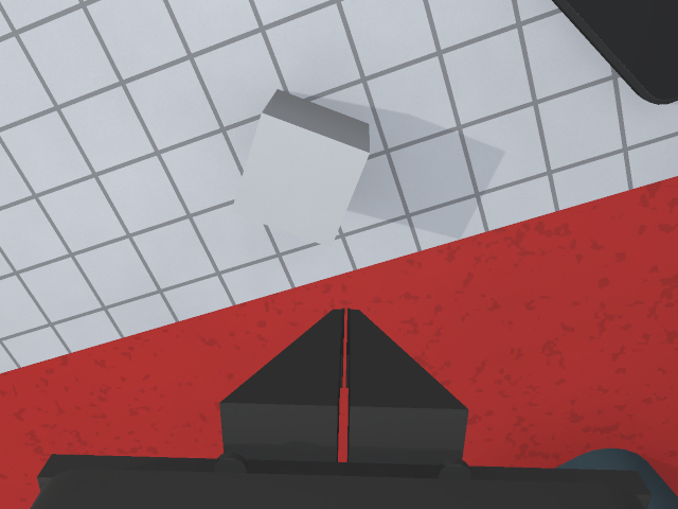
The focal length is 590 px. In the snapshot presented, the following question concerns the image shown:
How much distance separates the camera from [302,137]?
179mm

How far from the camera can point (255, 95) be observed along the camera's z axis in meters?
0.209

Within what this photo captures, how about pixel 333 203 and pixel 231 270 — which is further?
pixel 231 270

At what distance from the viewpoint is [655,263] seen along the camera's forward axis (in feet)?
0.764

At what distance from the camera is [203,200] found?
0.748ft

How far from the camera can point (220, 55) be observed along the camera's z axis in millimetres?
203

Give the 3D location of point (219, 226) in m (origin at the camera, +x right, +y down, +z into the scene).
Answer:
(-0.047, -0.011, 0.233)

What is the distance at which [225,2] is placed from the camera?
7.68 inches

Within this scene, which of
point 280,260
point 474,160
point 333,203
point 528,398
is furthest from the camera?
point 528,398

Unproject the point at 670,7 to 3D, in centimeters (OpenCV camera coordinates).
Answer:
(10.3, -7.7, 18.3)

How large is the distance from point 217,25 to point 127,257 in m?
0.100

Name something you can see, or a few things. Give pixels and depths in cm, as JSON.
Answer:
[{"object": "block", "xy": [302, 168], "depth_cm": 18.4}]

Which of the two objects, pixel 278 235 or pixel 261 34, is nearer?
pixel 261 34

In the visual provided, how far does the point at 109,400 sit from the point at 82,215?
9.5 cm

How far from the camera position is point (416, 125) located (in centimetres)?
21.1

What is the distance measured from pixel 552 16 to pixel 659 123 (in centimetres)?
5.5

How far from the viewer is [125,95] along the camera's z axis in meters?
0.211
